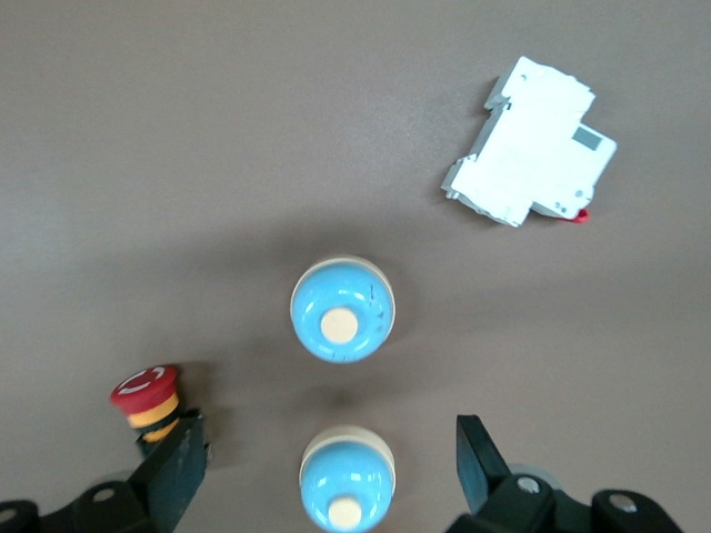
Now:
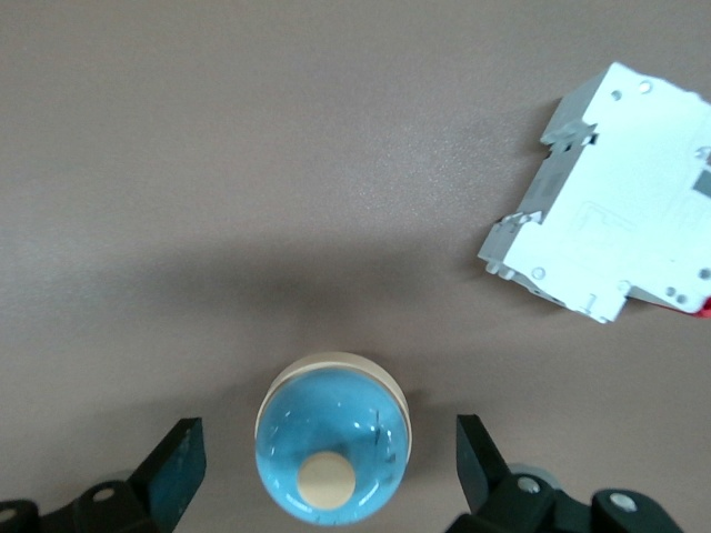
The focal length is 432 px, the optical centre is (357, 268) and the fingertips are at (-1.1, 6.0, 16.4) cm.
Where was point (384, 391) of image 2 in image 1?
[375, 276]
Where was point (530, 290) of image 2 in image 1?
[472, 207]
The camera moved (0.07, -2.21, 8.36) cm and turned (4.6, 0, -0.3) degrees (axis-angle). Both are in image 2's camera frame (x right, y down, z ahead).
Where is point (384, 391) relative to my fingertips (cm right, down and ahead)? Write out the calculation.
Same point in image 1: (375, 276)
Lens distortion: small
With the camera's turn undone = (375, 276) rotated by (-4.6, 0, 0.3) degrees = (375, 311)
Parallax in y = 311 − 391 = -80 px
Pixels from centre = 311 − 268 = 43 px
Depth = (focal length × move down − pixels from centre × move ahead) / parallax = (432 × (-2.21) − 43 × 8.36) / (-80) = (-954.72 − 359.48) / (-80) = -1314.2 / (-80) = 16.4 cm
Right of the camera = (x − centre x) × depth / focal length = (384 − 357) × 16.4 / 432 = 1.0 cm
Down from the camera = (y − centre y) × depth / focal length = (391 − 268) × 16.4 / 432 = 4.7 cm
From the fingertips = (right, down, depth) − fingertips = (1.0, 4.7, 16.4) − (-1.1, 6.0, 16.4) = (2.1, -1.3, 0.0) cm
Is that point where the fingertips would close? maybe
